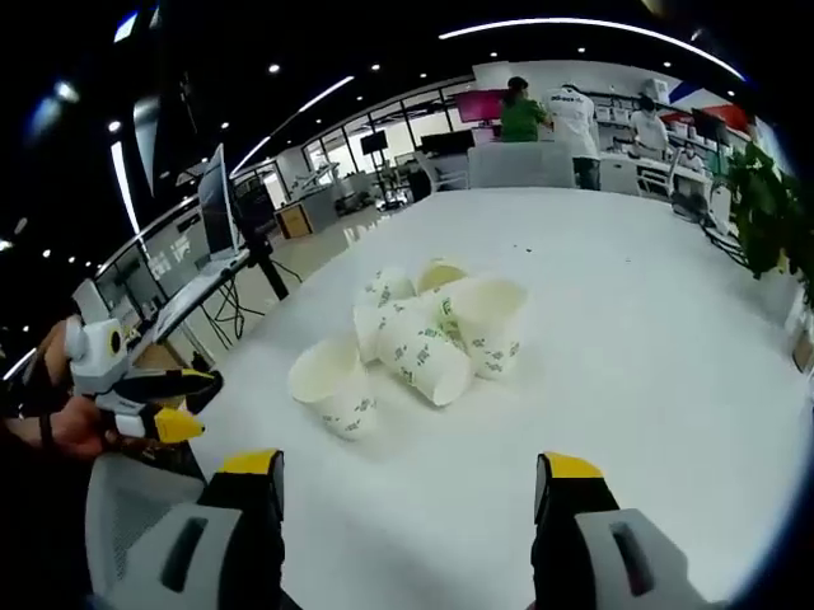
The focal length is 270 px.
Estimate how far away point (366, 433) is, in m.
0.249
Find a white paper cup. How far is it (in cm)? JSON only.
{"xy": [413, 348], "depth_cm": 24.9}
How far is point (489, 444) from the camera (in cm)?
21.1
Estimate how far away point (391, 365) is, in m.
0.275
